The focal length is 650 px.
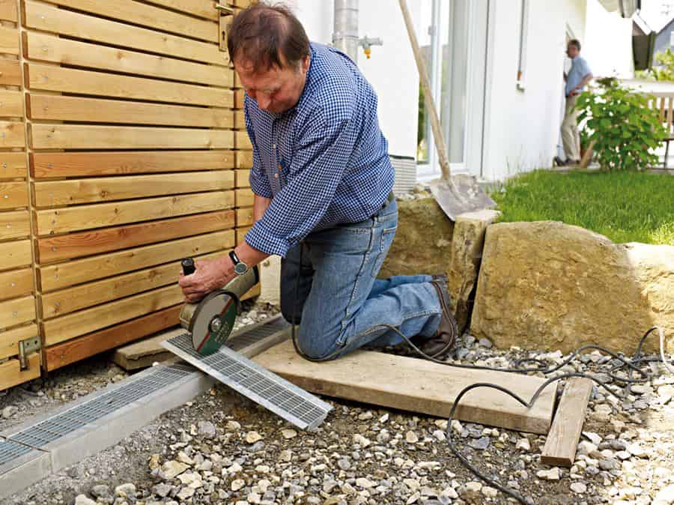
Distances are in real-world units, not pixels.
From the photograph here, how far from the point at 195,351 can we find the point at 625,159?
6700 mm

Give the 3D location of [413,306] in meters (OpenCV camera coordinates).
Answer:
(0.35, 0.24, 2.98)

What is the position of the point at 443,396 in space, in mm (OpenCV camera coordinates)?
(392, 530, 2404)

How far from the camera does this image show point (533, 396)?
239cm

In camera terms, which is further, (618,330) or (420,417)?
(618,330)

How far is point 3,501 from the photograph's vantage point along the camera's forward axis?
69.9 inches

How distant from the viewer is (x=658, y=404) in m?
2.52

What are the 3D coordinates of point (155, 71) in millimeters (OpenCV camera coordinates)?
(-780, -777, 2811)

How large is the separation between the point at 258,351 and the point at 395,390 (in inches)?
27.8

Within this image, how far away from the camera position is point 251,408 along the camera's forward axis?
8.11 ft

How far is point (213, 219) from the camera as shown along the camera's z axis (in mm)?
3299

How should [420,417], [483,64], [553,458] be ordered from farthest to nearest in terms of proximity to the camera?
[483,64], [420,417], [553,458]

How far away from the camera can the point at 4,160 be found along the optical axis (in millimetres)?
2230

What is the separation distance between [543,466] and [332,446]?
0.69 metres

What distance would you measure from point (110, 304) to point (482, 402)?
1.57 m

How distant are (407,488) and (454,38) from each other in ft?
18.5

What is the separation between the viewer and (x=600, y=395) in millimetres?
2584

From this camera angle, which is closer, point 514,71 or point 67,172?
point 67,172

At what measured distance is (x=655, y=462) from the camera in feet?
6.86

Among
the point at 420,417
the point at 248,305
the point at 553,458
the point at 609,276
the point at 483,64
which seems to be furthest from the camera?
the point at 483,64

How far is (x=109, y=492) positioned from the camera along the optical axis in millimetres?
1900

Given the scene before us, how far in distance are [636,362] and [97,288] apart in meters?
2.33

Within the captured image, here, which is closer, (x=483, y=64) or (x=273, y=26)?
(x=273, y=26)
